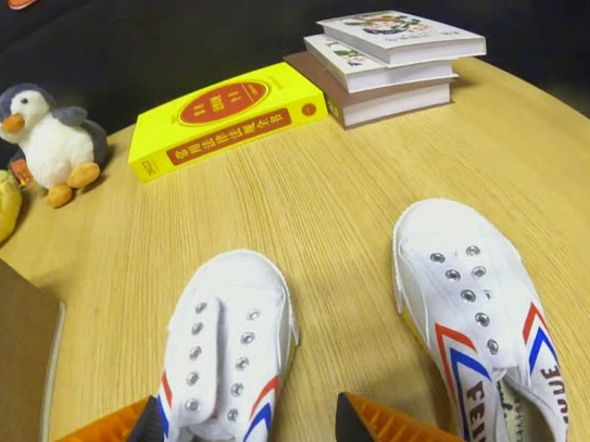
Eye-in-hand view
<question>Give the 3D distance separating the plush penguin at <51, 138> and the yellow book at <225, 120>. Give it in m.</question>
<answer>Measured point to point, the plush penguin at <51, 138> and the yellow book at <225, 120> are 0.266m apart.</answer>
<question>Give the 3D distance separating the wooden table at <339, 212> and pixel <252, 65>. Give it in m.</question>
<answer>Measured point to point, the wooden table at <339, 212> and pixel <252, 65> are 0.528m apart.</answer>
<question>Give the 3D distance separating pixel <387, 286> and pixel <403, 45>. Give it in m.</question>
<answer>Measured point to point, pixel <387, 286> and pixel <403, 45> are 0.314m apart.</answer>
<question>Give the 3D distance separating pixel <217, 177> and pixel <443, 250>. Give it in m.</question>
<answer>Measured point to point, pixel <217, 177> and pixel <443, 250> are 0.281m apart.</answer>
<question>Give the 3D distance separating pixel <467, 398> and pixel <387, 203>. Give it in m.</question>
<answer>Measured point to point, pixel <467, 398> and pixel <387, 203> are 0.208m apart.</answer>
<question>How far does pixel <467, 398> lie from the point of view of this shot? Give it in m.</question>
<answer>Relative to the camera, pixel <467, 398> sits at a depth of 0.138m.</answer>
<question>Verify: pixel <443, 250> has smaller depth from the camera than the yellow book at <225, 120>.</question>
<answer>yes</answer>
<question>Could you check if the plush penguin at <51, 138> is closer to the camera than 0.6m?</question>
<answer>yes</answer>
